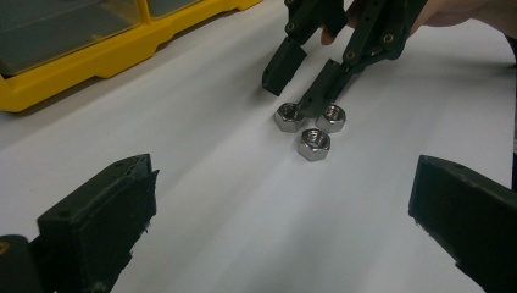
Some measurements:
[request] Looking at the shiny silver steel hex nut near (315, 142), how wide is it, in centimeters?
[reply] It measures about 2.1 centimeters.
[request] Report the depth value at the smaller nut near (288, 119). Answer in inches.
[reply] The camera is 8.1 inches from the smaller nut near (288, 119).
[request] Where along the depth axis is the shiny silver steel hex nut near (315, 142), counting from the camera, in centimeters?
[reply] Estimated at 19.3 centimeters.
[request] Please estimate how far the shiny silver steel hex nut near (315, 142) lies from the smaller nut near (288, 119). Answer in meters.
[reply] ~0.028 meters
